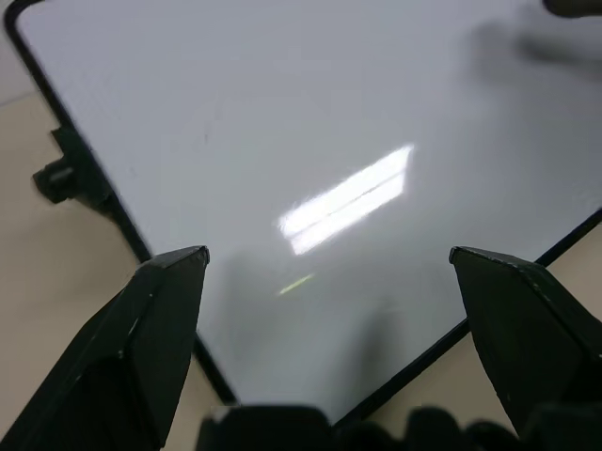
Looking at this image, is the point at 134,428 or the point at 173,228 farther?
the point at 173,228

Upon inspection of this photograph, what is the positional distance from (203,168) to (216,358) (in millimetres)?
66

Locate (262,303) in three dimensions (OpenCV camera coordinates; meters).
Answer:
(-0.013, 0.025, 0.121)

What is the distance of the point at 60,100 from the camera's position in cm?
13.5

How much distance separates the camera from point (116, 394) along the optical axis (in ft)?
0.20

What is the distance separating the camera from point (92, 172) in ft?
0.41

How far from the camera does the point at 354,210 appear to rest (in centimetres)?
13.7

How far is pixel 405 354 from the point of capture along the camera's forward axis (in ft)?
0.40

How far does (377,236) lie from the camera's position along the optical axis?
0.441 feet

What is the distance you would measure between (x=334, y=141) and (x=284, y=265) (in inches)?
2.11

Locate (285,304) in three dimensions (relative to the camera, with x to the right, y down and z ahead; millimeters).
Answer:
(-6, 26, 122)

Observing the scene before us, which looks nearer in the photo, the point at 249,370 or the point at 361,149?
the point at 249,370

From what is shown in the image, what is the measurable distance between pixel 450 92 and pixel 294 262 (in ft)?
0.34

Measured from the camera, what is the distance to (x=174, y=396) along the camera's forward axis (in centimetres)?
7.7

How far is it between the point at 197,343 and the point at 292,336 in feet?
0.10

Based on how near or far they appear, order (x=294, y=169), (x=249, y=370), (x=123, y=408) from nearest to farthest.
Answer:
(x=123, y=408) → (x=249, y=370) → (x=294, y=169)

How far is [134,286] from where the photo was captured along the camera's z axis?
0.07 metres

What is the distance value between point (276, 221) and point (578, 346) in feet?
0.30

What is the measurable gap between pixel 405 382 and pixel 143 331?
89 mm

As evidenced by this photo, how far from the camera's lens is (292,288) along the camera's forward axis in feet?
0.41

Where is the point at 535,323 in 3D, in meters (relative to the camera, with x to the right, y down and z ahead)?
(0.044, 0.018, 0.070)

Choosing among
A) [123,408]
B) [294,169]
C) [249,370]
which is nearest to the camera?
[123,408]
